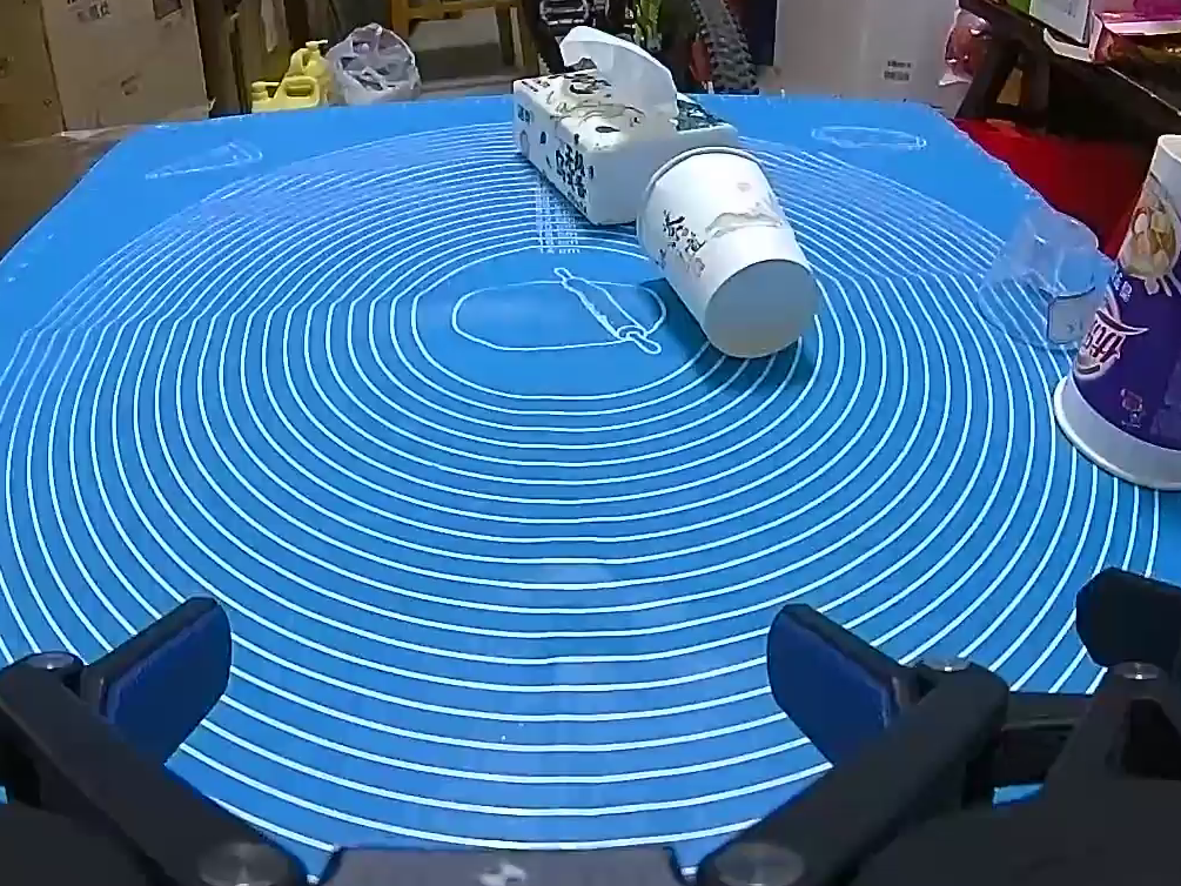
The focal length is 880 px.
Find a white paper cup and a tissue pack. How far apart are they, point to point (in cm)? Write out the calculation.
White paper cup: at (725, 255), depth ≈ 33.7 cm
Tissue pack: at (608, 138), depth ≈ 44.5 cm
Gap in the image plane ≈ 8.7 cm
Depth gap = 44.5 - 33.7 = 10.8 cm
Distance = √(gap in the image plane² + depth gap²) = √(8.7² + 10.8²) = 13.9 cm
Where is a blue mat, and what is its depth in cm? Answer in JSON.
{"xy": [384, 481], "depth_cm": 31.1}
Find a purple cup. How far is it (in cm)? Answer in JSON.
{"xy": [1174, 315], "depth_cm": 25.1}
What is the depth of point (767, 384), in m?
0.35
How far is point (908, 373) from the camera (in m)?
0.35
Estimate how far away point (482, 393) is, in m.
0.35
